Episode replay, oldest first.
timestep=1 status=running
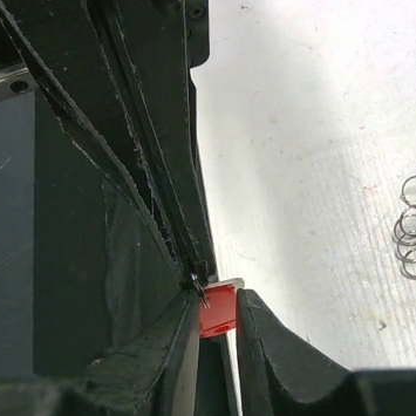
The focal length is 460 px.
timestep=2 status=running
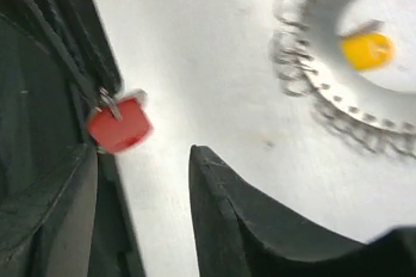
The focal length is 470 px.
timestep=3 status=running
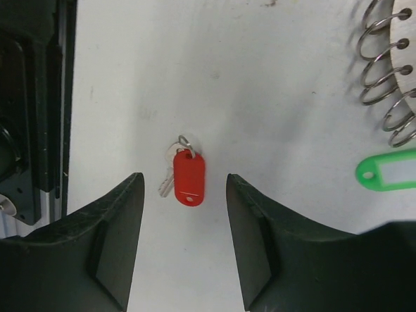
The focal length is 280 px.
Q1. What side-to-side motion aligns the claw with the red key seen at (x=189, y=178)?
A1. right 0.3 centimetres

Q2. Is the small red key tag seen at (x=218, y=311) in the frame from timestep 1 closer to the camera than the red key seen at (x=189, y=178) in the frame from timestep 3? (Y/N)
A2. Y

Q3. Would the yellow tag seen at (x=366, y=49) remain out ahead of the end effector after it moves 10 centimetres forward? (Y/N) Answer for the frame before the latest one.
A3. Y

